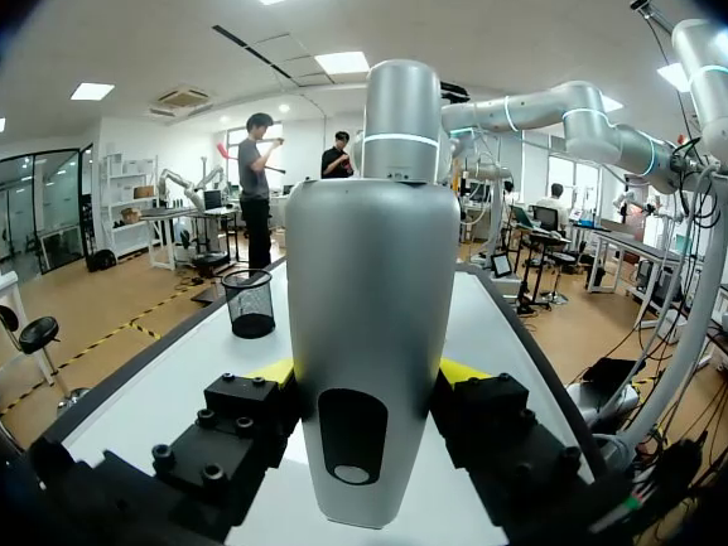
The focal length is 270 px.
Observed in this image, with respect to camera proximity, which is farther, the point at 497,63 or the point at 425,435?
the point at 497,63

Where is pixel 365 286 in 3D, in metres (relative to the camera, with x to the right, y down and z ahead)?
(0.000, 0.004, 0.074)

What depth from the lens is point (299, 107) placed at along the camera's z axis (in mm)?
4269

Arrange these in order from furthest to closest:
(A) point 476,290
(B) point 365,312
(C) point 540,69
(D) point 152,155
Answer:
(D) point 152,155 > (C) point 540,69 > (A) point 476,290 > (B) point 365,312

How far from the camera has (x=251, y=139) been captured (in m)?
2.05

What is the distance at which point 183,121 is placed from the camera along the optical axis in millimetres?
3655

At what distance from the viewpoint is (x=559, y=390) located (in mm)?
276

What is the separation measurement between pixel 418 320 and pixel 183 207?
13.616 feet

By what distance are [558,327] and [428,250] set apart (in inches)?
95.93

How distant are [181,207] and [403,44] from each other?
360.1cm

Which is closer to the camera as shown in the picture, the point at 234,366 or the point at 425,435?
the point at 425,435

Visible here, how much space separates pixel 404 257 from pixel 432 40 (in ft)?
10.30

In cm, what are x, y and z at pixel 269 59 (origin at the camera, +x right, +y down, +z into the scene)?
(-117.3, -257.0, 231.3)

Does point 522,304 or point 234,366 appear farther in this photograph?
point 522,304

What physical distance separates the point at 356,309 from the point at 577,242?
4921 mm

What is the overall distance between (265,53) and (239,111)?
7.527ft

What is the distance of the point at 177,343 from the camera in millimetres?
364

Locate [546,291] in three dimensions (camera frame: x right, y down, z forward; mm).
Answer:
(2043, 232, 2476)

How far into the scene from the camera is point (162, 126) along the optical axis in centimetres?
350.2

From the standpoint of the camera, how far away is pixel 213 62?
2045mm

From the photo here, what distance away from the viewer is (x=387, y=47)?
7.140 ft

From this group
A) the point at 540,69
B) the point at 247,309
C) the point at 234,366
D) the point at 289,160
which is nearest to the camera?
the point at 234,366

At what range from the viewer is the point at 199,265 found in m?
1.79
